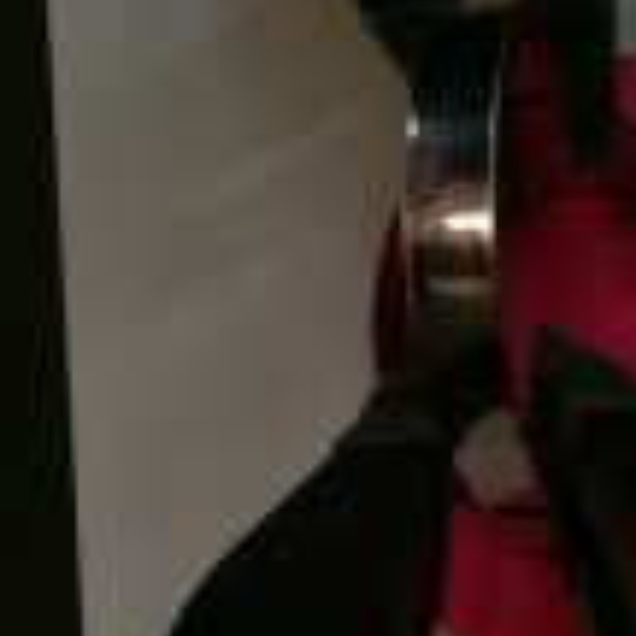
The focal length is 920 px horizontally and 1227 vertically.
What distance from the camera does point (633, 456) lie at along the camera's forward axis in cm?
10.8

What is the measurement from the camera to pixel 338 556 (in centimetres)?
9.4

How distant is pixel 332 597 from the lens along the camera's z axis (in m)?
0.087

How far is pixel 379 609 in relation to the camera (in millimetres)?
85

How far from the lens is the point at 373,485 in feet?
0.356
